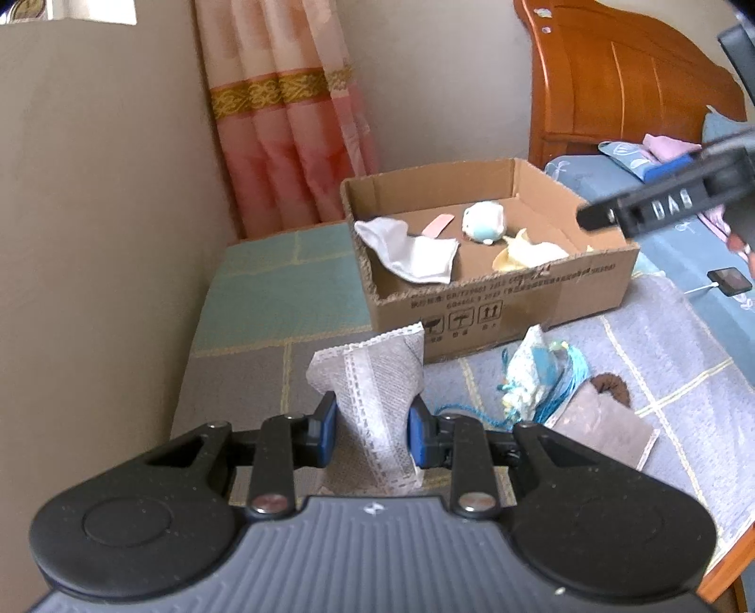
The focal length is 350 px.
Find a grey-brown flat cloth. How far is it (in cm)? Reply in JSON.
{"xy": [606, 432], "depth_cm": 19.7}
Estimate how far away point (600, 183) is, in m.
0.803
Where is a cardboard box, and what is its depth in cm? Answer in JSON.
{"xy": [518, 295], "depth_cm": 25.5}
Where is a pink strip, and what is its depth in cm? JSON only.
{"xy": [436, 227], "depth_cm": 41.6}
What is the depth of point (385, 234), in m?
0.324
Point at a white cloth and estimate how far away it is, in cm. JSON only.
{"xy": [410, 250], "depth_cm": 36.6}
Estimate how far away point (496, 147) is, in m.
1.114
